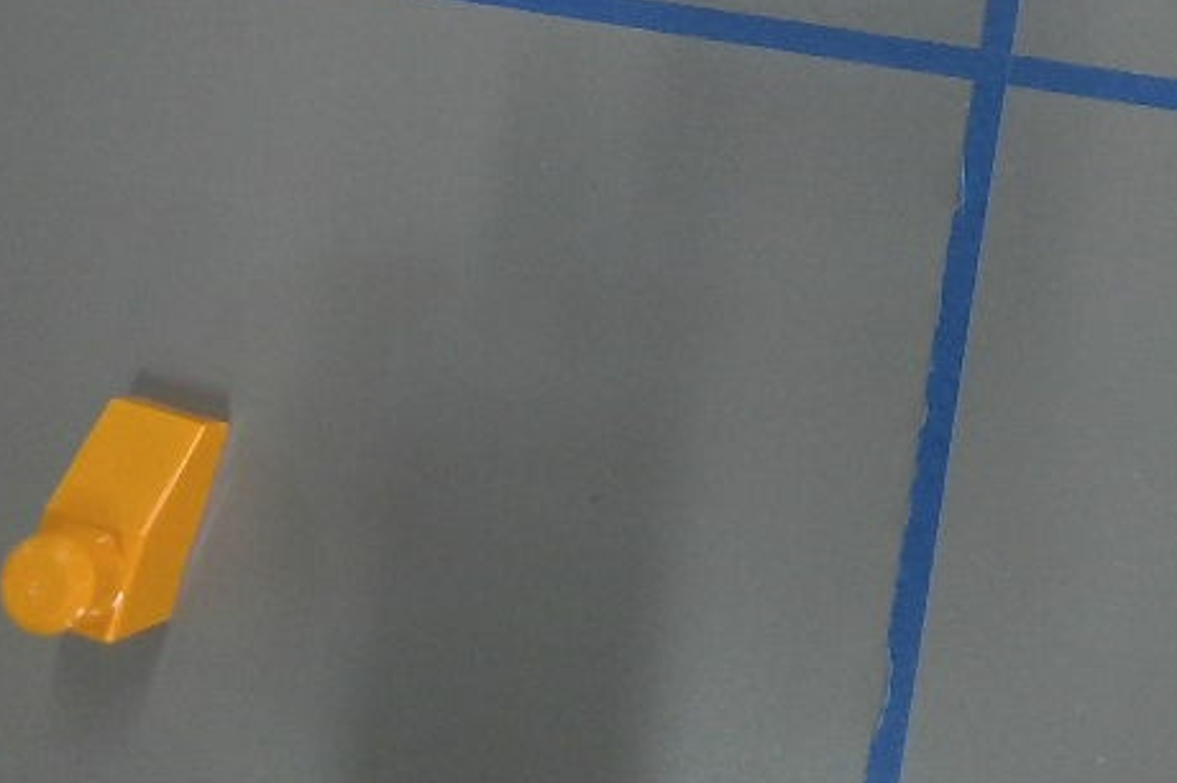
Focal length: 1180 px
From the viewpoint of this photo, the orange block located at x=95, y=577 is 32cm away.
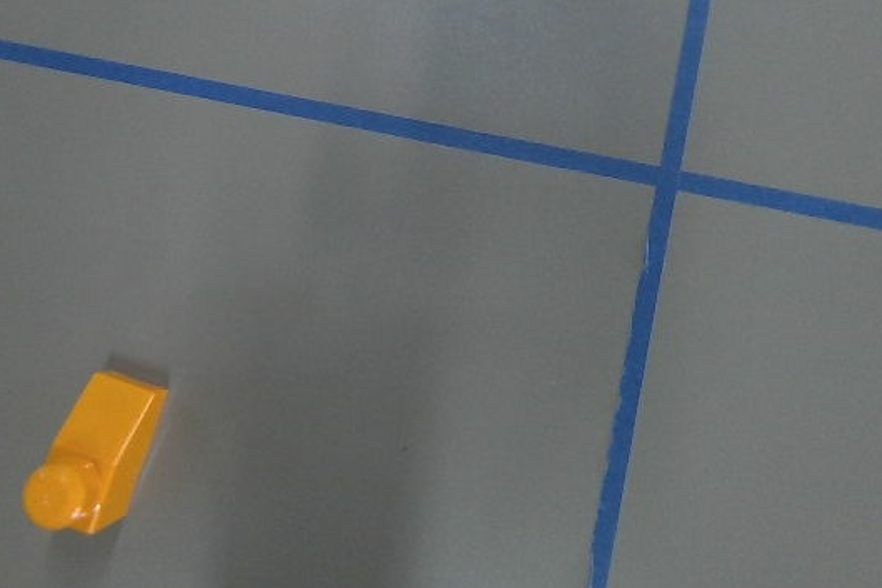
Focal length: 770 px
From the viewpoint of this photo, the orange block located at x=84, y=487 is 32cm away.
